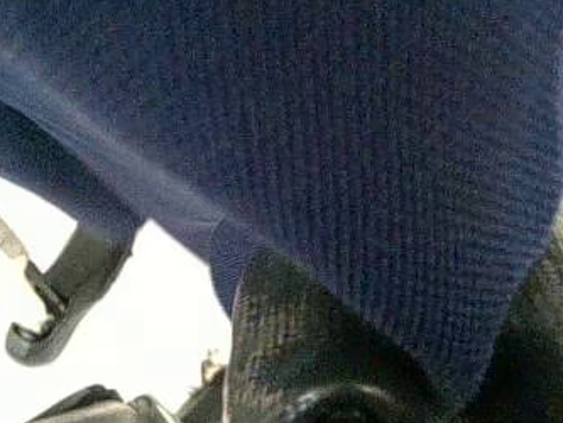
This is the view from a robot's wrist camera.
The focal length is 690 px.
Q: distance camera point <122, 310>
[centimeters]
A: 79.7 cm.
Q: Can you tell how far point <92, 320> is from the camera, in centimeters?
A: 79.6 cm.
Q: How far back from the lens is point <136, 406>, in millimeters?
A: 420 mm.
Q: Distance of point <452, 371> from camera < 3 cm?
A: No.
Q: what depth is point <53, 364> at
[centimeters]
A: 78.2 cm.
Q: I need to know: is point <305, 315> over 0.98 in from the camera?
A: Yes.
